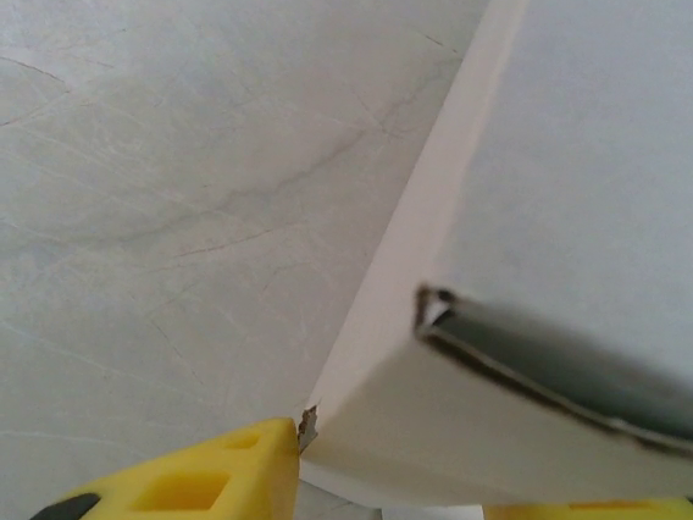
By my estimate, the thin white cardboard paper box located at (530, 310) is 4 centimetres from the camera.
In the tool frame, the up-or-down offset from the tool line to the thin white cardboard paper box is 5 centimetres up.
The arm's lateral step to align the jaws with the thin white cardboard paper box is 1 centimetre to the right.
